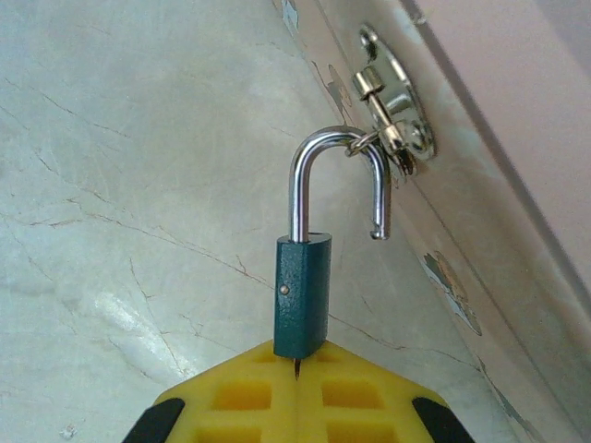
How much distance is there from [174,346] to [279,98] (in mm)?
100

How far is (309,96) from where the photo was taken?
13.3 centimetres

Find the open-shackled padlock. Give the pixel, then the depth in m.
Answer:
(302,296), 0.075 m

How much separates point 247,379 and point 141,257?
84 millimetres

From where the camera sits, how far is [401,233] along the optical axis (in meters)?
0.126

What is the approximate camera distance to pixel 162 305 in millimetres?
137

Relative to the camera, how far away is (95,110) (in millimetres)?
143

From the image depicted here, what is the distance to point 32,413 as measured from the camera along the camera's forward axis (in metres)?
0.142

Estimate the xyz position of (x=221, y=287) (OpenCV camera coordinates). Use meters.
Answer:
(-0.026, 0.024, 0.134)

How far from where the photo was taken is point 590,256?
0.039 meters

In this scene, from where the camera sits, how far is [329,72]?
9.9cm

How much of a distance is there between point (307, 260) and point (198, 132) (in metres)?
0.085

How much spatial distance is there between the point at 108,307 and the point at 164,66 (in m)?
0.096

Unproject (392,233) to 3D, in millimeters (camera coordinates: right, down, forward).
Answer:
(36, 4, 127)

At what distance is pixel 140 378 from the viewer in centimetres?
13.7

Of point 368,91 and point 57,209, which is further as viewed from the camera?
point 57,209
